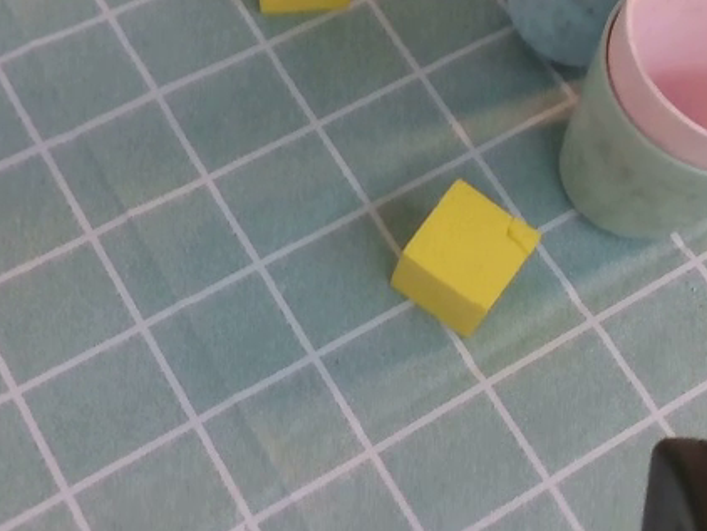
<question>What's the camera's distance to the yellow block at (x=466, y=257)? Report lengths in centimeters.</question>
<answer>About 34.0 cm.</answer>
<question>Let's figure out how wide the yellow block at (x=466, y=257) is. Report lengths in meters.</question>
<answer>Somewhere near 0.035 m.</answer>
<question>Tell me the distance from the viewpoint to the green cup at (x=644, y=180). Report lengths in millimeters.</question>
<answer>325 mm, roughly.</answer>
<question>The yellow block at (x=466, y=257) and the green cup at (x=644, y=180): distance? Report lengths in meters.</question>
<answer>Estimated: 0.062 m.</answer>
